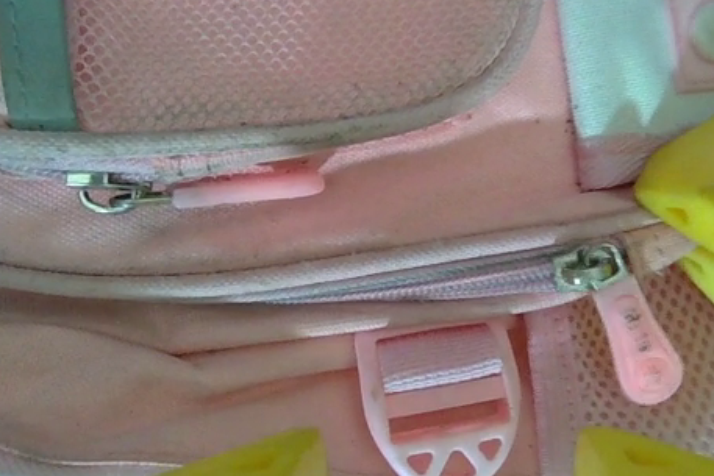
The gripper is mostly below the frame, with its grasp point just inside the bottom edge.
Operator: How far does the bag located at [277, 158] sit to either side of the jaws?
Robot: 32 mm to the left.
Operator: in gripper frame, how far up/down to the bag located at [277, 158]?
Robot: 34 mm up.
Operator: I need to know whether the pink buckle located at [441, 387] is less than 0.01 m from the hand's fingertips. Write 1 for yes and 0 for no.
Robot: 0
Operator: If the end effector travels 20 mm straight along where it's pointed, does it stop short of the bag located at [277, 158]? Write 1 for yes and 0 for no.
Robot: 1
